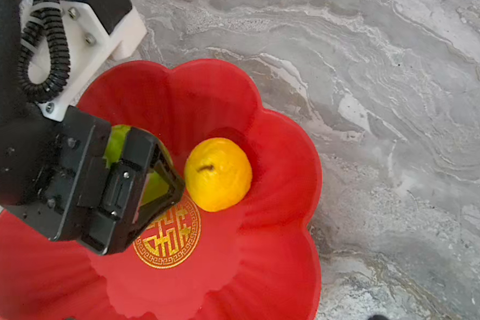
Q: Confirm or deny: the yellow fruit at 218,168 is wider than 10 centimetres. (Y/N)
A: N
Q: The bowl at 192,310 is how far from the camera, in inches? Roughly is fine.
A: 11 inches
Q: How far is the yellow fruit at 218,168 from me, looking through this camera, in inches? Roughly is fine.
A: 10 inches
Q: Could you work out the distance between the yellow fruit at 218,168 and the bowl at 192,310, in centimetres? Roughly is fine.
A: 10 centimetres
